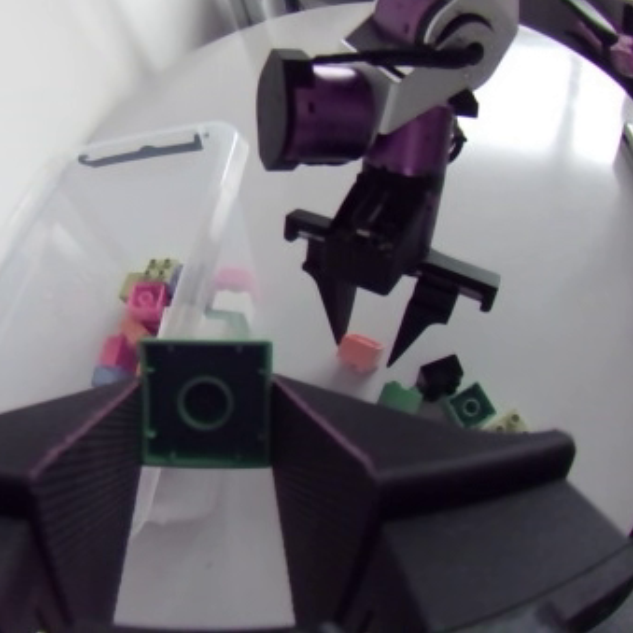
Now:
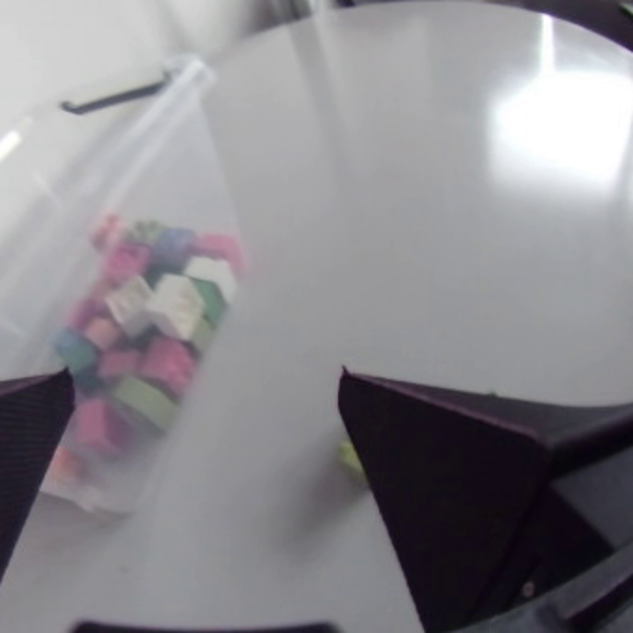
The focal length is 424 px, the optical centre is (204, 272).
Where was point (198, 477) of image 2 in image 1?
[257, 477]
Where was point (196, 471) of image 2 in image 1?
[254, 473]
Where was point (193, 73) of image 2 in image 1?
[233, 145]
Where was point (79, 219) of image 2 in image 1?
[187, 308]
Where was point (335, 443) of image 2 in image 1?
hidden
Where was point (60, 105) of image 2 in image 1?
[77, 159]
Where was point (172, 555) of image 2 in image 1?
[249, 544]
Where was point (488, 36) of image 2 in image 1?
hidden
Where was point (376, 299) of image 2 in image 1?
[373, 315]
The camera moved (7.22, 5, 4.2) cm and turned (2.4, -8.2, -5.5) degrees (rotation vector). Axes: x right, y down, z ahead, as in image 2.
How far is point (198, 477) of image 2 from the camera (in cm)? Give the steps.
In image 1: (257, 477)
Lens distortion: too large to triangulate
Depth ≈ 25.2 cm
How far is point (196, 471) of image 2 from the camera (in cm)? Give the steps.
In image 1: (254, 473)
Lens distortion: too large to triangulate
Depth ≈ 25.5 cm
